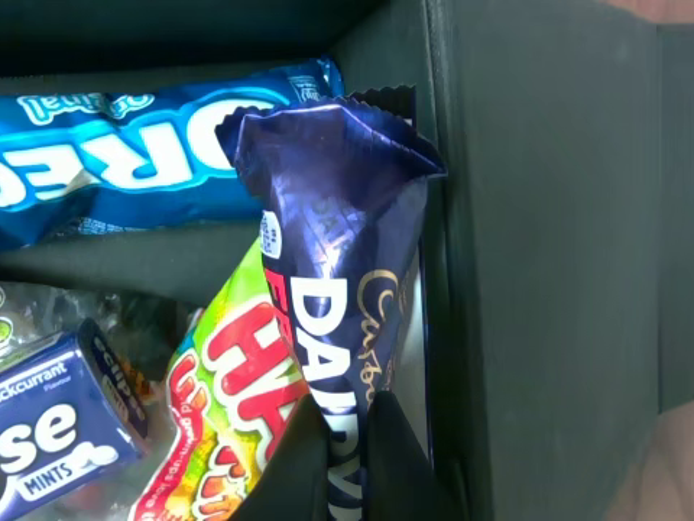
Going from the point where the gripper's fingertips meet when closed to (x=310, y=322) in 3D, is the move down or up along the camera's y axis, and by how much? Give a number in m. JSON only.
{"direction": "up", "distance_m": 0.025}

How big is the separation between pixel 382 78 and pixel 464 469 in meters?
0.100

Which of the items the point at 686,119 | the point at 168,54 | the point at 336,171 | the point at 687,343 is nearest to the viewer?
the point at 336,171

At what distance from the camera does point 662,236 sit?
0.740 feet

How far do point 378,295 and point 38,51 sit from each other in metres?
0.120

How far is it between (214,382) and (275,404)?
1.8 cm

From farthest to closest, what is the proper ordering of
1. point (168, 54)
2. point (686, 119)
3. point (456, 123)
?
point (686, 119) → point (168, 54) → point (456, 123)

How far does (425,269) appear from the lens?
0.353 feet

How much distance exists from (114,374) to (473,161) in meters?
0.110

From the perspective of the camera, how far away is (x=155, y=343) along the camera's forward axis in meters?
0.152

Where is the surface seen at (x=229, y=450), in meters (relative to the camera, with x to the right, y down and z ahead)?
(-0.031, 0.049, 0.121)

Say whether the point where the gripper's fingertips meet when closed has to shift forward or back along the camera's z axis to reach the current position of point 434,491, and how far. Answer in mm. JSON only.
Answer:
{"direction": "back", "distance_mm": 34}

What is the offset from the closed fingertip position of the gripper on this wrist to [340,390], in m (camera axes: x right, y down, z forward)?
(0.001, -0.014, -0.019)

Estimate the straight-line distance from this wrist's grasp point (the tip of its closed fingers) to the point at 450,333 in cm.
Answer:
3.3

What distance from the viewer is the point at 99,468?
0.120m

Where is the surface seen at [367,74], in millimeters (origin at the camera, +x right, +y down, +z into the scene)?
(6, -51, 129)

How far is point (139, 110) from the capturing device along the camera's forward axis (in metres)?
0.116

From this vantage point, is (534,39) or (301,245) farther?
(534,39)

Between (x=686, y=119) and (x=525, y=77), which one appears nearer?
(x=525, y=77)

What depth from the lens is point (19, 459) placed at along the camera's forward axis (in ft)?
0.370

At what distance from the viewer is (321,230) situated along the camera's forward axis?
0.071 metres

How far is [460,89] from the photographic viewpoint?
0.333 feet

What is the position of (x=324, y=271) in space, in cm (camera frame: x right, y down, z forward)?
(-0.3, 0.2, 7.2)

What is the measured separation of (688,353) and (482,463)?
0.206 m

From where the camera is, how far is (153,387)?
0.142 m

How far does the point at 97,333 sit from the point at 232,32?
0.094 meters

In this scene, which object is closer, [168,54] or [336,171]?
[336,171]
